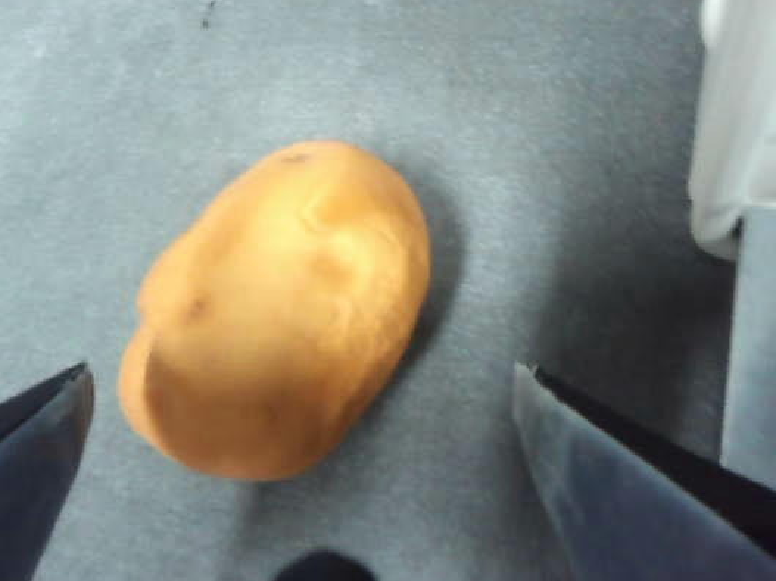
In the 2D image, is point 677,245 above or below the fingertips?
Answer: above
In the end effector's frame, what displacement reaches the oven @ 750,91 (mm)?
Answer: 78mm to the right, then 56mm up, then 6mm forward
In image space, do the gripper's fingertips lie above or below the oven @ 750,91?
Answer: below
